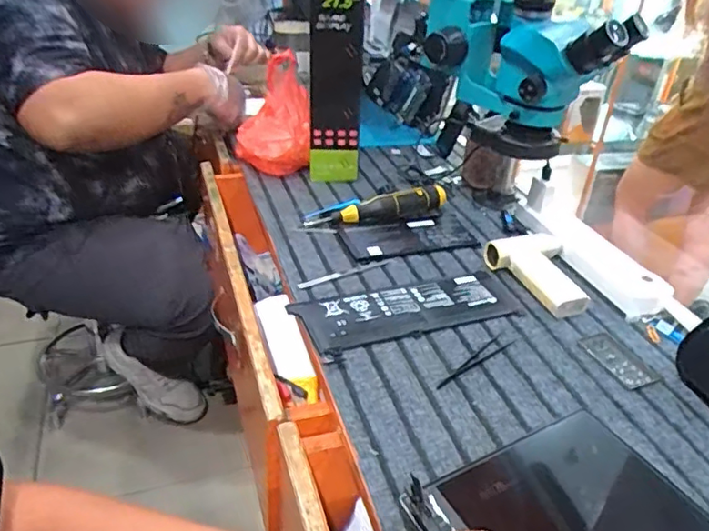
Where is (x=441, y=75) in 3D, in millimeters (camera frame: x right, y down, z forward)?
(175, -380, 1152)

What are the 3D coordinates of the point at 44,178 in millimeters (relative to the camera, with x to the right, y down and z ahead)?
(-587, -165, 1102)

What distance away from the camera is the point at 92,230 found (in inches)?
44.35

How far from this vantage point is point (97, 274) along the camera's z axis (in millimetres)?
1089

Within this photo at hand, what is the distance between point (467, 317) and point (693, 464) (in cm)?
26.1

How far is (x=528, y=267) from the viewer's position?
739 mm

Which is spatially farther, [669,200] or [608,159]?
[608,159]

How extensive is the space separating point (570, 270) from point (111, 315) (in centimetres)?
85.7

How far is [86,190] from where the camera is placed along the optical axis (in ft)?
3.882

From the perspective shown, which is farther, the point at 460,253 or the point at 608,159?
the point at 608,159

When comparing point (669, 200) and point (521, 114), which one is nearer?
point (521, 114)

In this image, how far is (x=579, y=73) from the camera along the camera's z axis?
0.693 meters

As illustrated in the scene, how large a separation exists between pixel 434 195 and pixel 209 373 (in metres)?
0.839

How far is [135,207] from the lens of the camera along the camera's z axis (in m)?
1.215

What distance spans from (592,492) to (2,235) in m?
1.155

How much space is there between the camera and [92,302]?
3.679ft

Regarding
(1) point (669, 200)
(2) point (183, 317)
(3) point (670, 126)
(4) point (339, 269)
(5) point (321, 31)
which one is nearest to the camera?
(4) point (339, 269)

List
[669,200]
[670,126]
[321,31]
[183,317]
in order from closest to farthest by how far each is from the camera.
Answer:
[321,31] < [183,317] < [670,126] < [669,200]

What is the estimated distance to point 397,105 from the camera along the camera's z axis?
132.5 centimetres

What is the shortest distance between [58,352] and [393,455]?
1.417m

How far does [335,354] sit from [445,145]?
662 millimetres

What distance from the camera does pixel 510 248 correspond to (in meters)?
0.759

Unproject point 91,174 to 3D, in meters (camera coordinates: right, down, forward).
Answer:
(-0.526, -0.183, 1.163)
